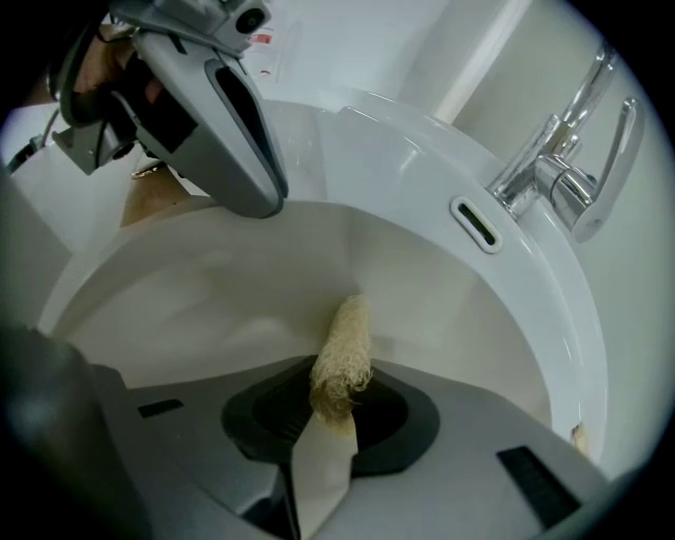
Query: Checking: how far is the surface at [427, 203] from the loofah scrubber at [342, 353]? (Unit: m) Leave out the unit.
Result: 0.144
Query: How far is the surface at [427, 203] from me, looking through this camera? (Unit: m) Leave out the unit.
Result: 0.129
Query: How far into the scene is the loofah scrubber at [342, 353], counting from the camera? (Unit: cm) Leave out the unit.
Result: 8.8
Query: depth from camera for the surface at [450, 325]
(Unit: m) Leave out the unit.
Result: 0.113
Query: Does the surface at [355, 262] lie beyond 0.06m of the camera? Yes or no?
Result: yes
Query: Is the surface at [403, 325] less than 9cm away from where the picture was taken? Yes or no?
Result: no
